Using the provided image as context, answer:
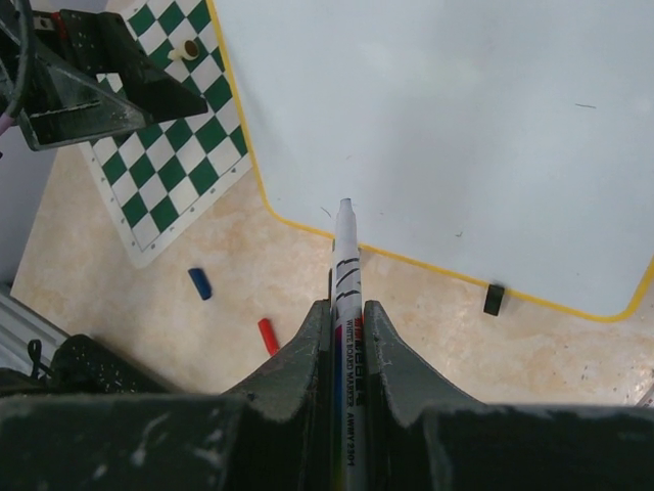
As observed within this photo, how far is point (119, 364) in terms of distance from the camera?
1.818 ft

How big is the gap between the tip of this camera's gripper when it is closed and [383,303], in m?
0.295

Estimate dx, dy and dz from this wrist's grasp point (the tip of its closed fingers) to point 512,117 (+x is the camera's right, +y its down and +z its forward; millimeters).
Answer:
(109, -103, 122)

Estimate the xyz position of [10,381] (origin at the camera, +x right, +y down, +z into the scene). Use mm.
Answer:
(-343, 148, 506)

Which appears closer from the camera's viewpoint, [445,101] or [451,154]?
[445,101]

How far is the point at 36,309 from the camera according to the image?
0.670 metres

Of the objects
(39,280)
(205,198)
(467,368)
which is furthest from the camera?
(39,280)

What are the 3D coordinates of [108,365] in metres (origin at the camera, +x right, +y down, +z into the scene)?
(-0.262, 0.145, 0.553)

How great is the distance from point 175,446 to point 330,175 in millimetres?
367

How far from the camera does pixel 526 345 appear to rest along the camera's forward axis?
1.227ft

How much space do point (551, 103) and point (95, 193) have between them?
0.597 meters

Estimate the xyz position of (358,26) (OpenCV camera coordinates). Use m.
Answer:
(0.021, -0.144, 0.290)

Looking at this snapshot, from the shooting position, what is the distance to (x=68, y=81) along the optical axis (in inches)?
12.69

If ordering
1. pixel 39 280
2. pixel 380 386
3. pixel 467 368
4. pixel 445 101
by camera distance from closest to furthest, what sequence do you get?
pixel 380 386 → pixel 445 101 → pixel 467 368 → pixel 39 280

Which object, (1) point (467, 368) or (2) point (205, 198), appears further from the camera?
(2) point (205, 198)

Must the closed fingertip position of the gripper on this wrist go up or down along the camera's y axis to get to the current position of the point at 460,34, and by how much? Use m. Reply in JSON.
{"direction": "up", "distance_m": 0.149}

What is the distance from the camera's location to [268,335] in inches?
18.96

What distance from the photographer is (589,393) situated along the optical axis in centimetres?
34.9

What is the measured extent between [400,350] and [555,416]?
6.5 centimetres

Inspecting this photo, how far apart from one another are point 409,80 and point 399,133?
4.1 cm

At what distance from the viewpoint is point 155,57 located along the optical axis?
613 millimetres

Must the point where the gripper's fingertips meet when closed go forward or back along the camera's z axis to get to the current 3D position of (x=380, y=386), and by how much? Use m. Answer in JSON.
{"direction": "back", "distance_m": 0.071}

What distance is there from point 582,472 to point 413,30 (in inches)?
11.41

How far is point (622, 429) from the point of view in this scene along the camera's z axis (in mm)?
31

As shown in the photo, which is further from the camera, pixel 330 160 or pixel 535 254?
pixel 330 160

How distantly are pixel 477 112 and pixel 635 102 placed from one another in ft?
0.293

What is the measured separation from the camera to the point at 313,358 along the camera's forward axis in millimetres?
91
